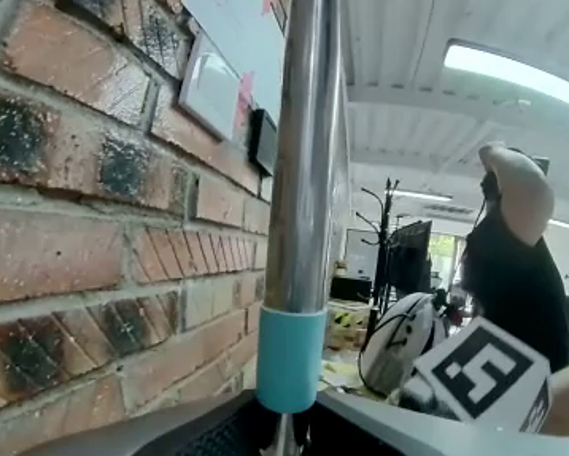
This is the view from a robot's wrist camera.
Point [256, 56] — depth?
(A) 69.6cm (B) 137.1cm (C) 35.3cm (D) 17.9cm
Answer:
C
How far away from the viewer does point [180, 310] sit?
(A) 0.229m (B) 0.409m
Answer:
A
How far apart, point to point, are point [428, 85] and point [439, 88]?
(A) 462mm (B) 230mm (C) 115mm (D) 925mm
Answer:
C
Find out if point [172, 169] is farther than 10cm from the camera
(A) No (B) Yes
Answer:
B
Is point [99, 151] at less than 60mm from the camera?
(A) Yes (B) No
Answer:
B
